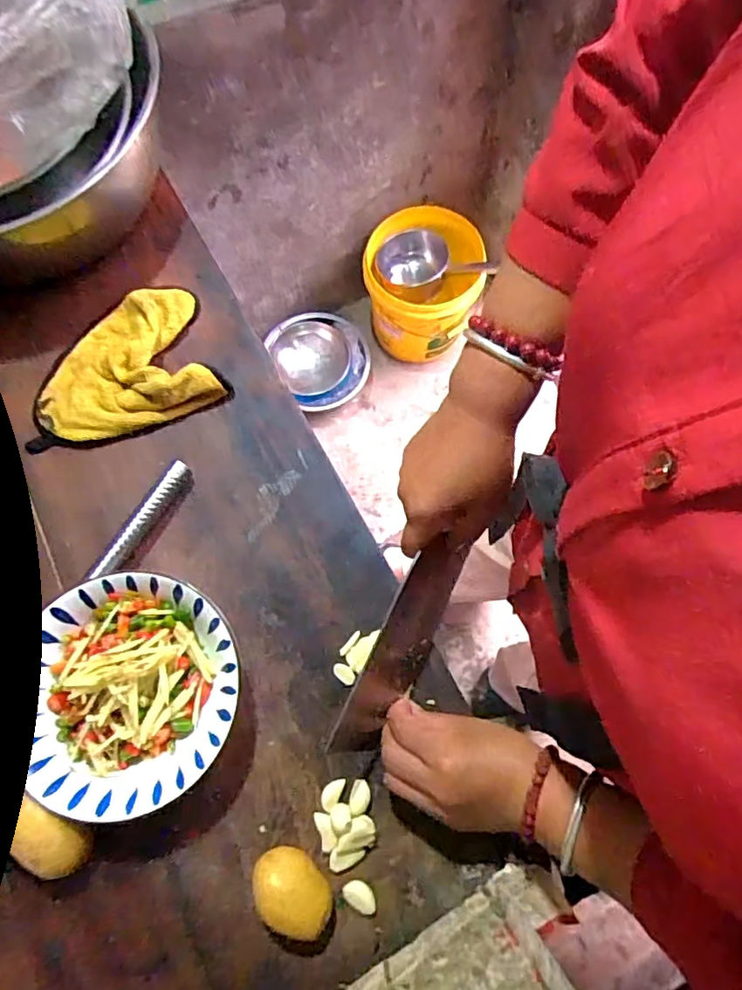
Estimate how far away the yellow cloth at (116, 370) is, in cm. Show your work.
Endpoints: (26, 448), (219, 375)
Physical size: about 20.6 cm
Size in pixels = sqrt((219 - 26)^2 + (448 - 375)^2) = 206 px
Focal length: about 560 px
Depth = focal length * physical size / size in pixels = 560 * 20.6 / 206 = 56.0 cm
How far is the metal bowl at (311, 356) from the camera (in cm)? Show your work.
Endpoints: (297, 314), (342, 405)
Physical size: about 24.9 cm
Size in pixels = sqrt((342 - 297)^2 + (405 - 314)^2) = 102 px
Depth = focal length * physical size / size in pixels = 560 * 24.9 / 102 = 136.7 cm
